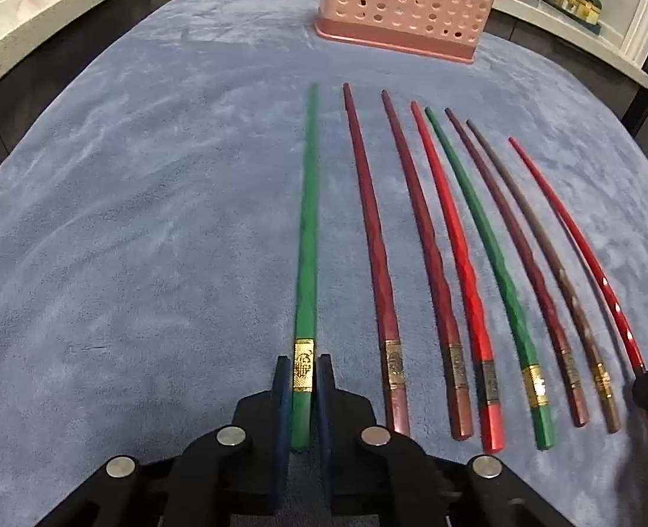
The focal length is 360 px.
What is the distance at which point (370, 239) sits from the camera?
0.561ft

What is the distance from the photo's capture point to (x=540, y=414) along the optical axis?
0.423 feet

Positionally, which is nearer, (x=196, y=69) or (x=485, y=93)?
(x=196, y=69)

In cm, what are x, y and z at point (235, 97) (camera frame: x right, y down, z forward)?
(-6.0, -11.6, 22.9)

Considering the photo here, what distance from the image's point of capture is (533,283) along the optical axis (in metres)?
0.17

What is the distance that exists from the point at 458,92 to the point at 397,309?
24.4 centimetres

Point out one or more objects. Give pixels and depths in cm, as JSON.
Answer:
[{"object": "blue mat", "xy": [97, 243], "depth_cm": 14.8}, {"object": "green chopstick", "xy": [307, 255], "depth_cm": 16.1}, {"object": "pink basket", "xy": [406, 2], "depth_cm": 28.5}]

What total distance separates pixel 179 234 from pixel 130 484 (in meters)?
0.12

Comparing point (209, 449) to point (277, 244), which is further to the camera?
point (277, 244)

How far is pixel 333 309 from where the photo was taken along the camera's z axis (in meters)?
0.15

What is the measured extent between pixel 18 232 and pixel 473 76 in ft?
1.36

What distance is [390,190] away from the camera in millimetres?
194

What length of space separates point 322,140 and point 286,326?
122 millimetres

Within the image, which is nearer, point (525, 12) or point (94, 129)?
point (94, 129)

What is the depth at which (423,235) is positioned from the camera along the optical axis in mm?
177

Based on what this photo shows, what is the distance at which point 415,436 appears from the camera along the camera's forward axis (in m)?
0.12

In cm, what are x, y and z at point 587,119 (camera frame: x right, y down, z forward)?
(34.5, -18.8, 34.9)

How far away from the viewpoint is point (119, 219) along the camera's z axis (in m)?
0.16
